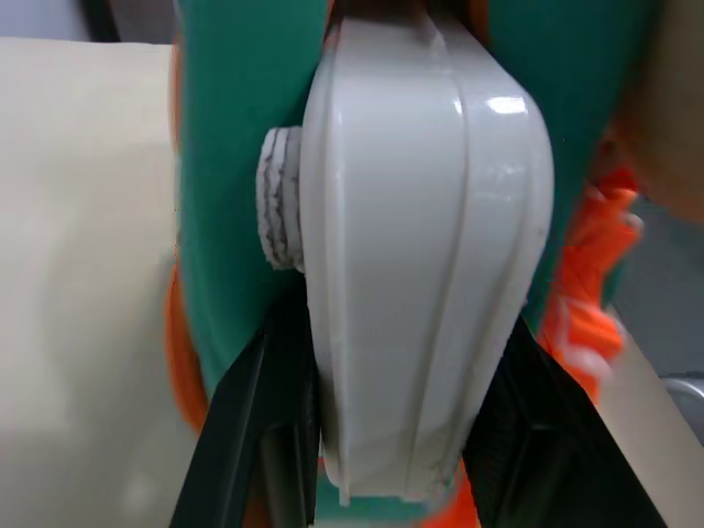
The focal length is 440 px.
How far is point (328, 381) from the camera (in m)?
0.07
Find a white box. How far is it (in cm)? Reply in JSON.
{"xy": [424, 252], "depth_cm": 5.5}
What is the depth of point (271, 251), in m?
0.07
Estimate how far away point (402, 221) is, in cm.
5.5
